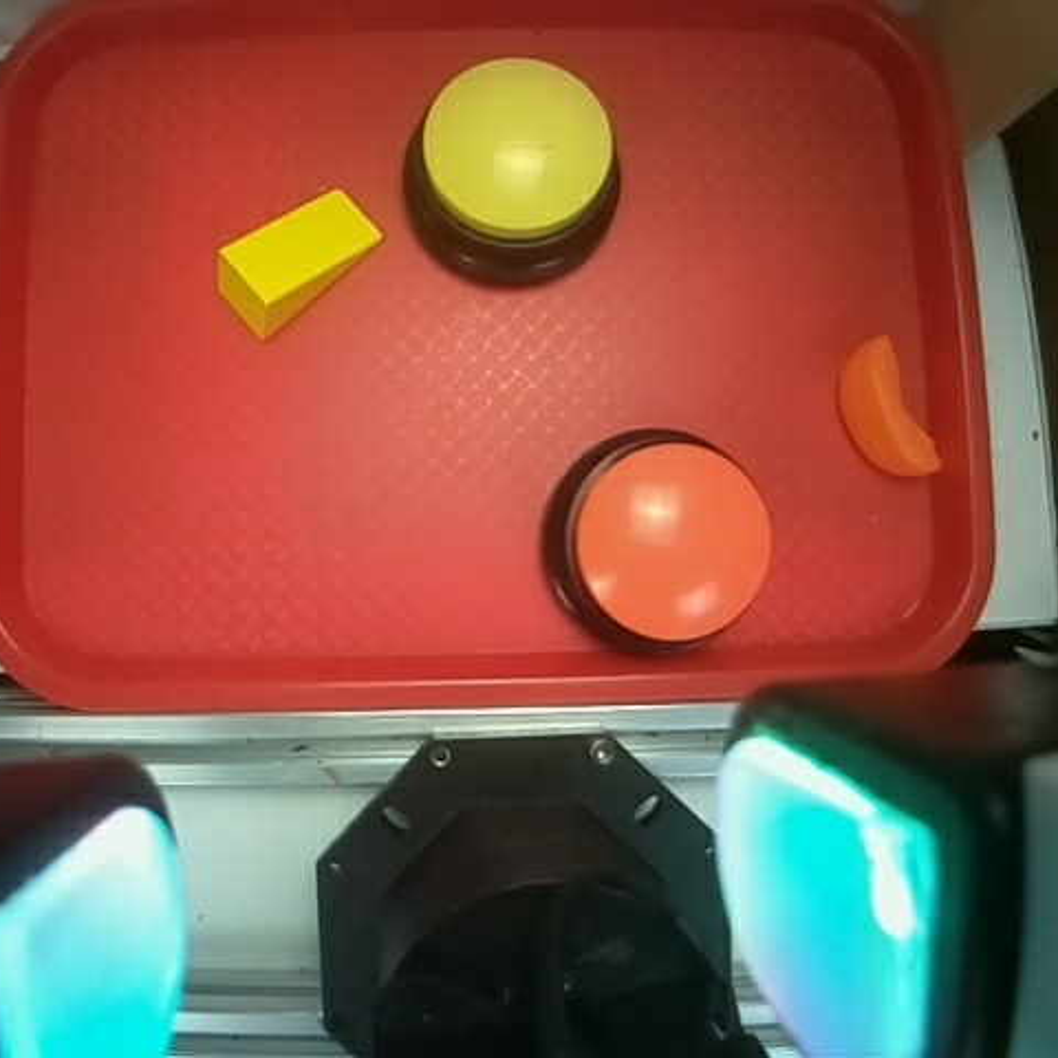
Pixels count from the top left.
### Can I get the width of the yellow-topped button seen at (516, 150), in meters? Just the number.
0.071

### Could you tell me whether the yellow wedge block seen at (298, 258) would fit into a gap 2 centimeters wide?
no

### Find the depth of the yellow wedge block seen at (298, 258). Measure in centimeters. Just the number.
27.2

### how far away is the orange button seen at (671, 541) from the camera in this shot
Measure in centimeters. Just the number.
25.2

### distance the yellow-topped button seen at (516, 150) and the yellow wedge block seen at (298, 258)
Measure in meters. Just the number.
0.090

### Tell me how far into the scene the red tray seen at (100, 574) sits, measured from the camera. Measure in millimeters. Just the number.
278

